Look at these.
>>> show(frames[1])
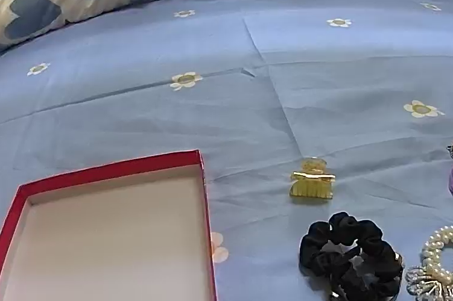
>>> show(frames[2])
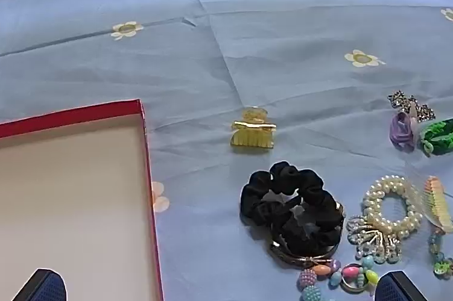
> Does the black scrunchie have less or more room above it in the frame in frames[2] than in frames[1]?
less
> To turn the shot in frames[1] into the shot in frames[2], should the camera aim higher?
no
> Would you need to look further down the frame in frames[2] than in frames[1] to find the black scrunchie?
no
